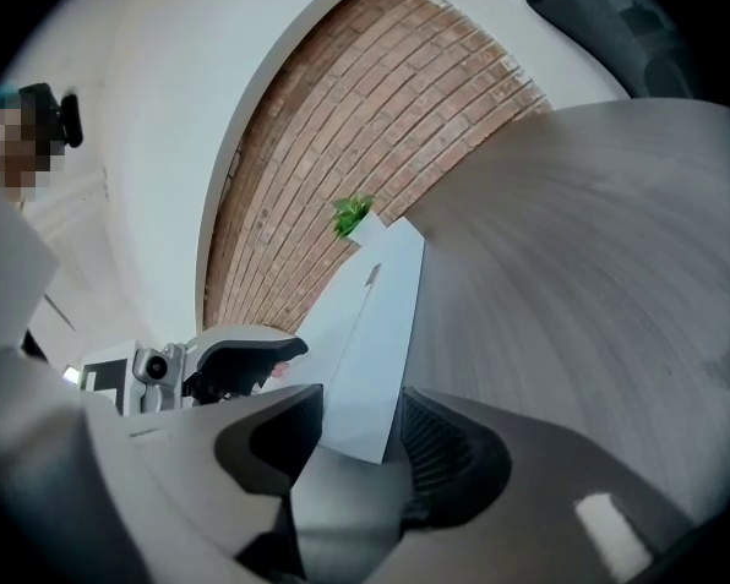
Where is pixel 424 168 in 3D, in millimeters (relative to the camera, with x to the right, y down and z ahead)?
(191, -400, 520)

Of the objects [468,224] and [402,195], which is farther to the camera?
[402,195]

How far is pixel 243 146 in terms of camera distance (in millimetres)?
549

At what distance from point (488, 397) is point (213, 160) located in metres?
0.903

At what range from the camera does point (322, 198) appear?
0.646 meters

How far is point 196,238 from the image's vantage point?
698mm

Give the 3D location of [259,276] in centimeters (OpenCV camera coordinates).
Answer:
(-58.8, -9.1, 94.4)

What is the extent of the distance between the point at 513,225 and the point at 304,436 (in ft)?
0.755

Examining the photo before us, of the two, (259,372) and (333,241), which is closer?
(259,372)

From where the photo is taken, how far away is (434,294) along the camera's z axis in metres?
0.191

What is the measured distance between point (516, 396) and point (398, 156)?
661mm

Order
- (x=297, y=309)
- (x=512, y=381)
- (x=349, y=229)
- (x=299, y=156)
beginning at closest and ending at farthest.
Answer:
(x=512, y=381), (x=349, y=229), (x=299, y=156), (x=297, y=309)

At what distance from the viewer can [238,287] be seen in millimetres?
1039

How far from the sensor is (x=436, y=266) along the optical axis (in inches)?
8.80

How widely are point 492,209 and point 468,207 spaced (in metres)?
0.064

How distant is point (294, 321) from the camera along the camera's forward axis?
1.108 meters

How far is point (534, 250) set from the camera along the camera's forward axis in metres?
0.112

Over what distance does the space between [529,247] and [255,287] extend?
3.873 ft

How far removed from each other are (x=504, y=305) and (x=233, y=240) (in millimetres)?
1102

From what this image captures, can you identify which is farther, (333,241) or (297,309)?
(297,309)

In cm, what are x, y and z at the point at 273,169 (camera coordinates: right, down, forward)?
(-35.1, -47.6, 60.0)

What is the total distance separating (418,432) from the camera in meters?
0.070

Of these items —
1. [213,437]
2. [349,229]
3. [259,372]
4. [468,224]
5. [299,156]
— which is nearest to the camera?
[213,437]
